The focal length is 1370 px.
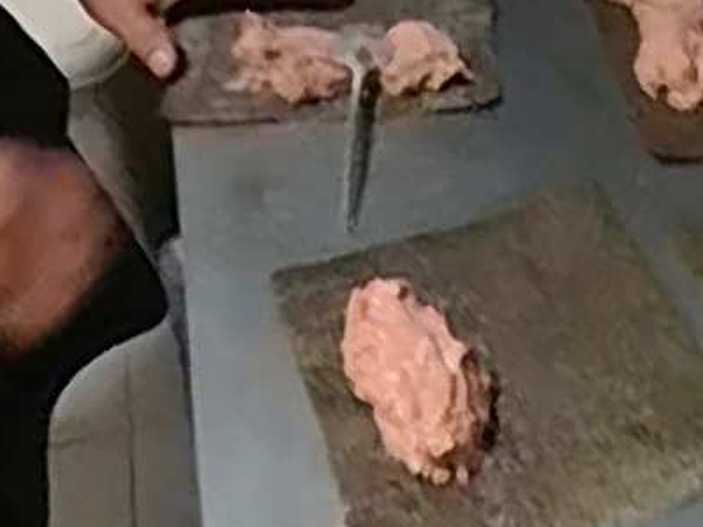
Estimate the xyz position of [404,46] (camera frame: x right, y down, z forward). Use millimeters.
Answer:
(32, -131, 823)

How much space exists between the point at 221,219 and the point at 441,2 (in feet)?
0.729

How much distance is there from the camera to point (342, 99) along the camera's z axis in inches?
32.17

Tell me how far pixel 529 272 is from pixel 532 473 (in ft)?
0.403

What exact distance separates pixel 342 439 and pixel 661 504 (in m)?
0.150

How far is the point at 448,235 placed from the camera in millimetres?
737

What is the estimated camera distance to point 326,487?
0.638 metres

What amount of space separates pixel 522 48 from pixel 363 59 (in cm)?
10.0

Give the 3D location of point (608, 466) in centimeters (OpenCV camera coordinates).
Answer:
(11.7, 9.2, 62.6)

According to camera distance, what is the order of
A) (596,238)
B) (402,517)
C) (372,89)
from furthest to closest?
(372,89)
(596,238)
(402,517)

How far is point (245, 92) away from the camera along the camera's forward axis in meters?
0.850

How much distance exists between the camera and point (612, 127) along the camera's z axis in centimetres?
77.2

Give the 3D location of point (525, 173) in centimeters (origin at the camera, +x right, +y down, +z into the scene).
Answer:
(9.8, -5.0, 76.4)

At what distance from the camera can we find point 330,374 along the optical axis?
0.679 meters

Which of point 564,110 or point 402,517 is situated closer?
point 402,517

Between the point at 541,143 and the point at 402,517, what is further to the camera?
the point at 541,143

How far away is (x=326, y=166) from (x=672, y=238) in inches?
7.95

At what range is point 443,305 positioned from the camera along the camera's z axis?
0.689m

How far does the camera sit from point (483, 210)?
750mm

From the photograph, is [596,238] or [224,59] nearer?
[596,238]

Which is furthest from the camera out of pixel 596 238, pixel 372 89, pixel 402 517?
pixel 372 89

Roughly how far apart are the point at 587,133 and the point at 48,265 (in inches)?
11.97

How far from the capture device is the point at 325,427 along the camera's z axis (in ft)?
2.173
